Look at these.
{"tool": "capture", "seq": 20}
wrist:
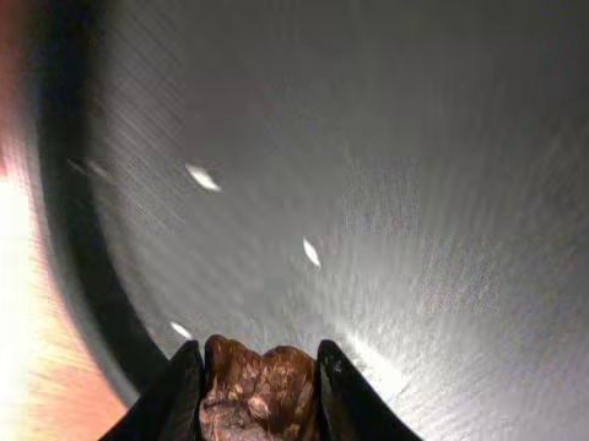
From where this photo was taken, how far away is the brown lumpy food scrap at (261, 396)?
81 millimeters from the camera.
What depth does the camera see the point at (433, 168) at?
Somewhere near 142 millimeters.
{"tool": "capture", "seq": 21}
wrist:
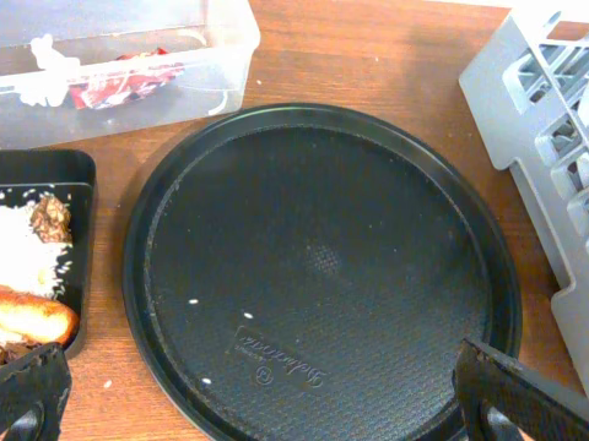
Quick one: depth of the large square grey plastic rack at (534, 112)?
Approximately 434 millimeters.
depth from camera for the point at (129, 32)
Looks like 485 millimeters.
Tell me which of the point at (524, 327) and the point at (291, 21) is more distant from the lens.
Looks like the point at (291, 21).
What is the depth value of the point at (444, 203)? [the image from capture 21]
Estimated at 442 millimeters.
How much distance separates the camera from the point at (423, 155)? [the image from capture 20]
It's roughly 140 millimeters from the lens.
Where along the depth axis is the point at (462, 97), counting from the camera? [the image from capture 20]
Estimated at 133 millimeters.
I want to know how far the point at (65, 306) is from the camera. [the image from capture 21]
Roughly 291 millimeters from the viewpoint.
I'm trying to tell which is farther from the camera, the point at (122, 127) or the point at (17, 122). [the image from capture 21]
The point at (122, 127) lies farther out.
